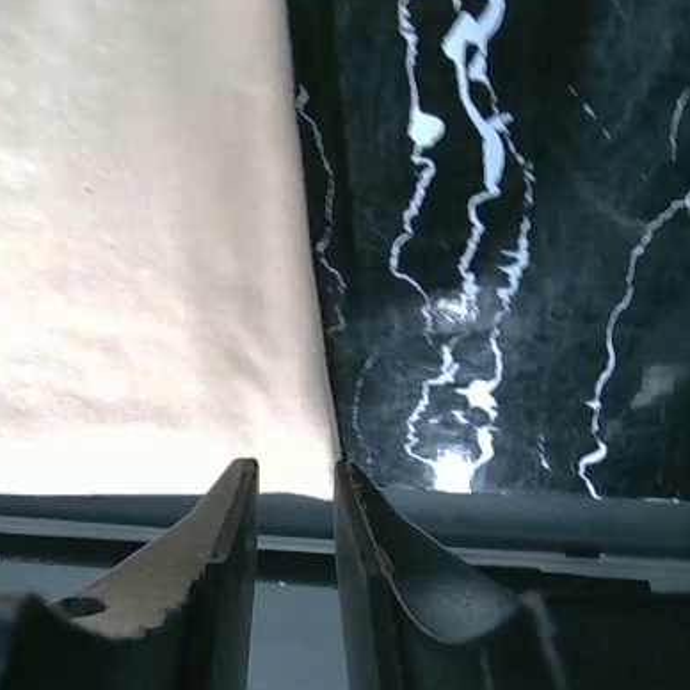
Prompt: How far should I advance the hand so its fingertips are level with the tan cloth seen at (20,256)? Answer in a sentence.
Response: The gripper's remaining advance to be level with the tan cloth seen at (20,256) is 5.9 cm.

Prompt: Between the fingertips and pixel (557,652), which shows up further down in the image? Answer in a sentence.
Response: Pixel (557,652) is further down in the image.

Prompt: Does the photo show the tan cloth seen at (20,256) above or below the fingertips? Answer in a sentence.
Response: In the photo, the tan cloth seen at (20,256) is above the fingertips.

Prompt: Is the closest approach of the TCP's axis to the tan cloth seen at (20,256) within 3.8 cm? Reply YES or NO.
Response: NO

